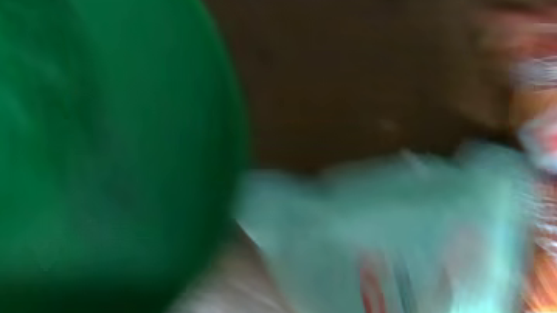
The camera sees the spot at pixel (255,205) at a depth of 0.131 m.
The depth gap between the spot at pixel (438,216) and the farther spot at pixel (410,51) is 0.025 m.
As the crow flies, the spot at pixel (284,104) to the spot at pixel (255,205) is 0.030 m.
